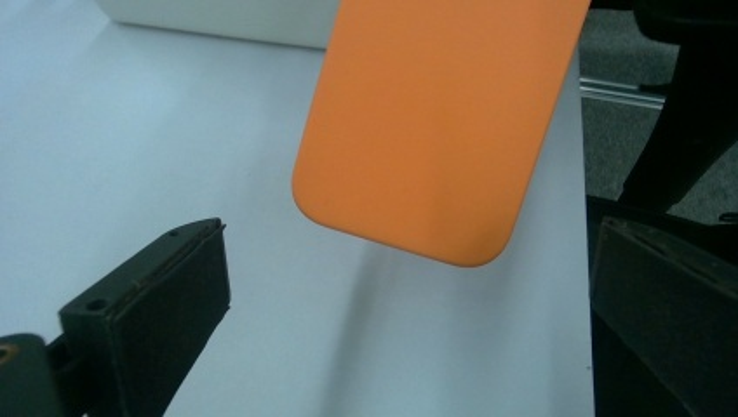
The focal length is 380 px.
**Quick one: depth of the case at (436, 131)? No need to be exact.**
0.12 metres

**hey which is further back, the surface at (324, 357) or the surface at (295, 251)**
the surface at (295, 251)

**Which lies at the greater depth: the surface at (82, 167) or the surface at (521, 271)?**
the surface at (82, 167)

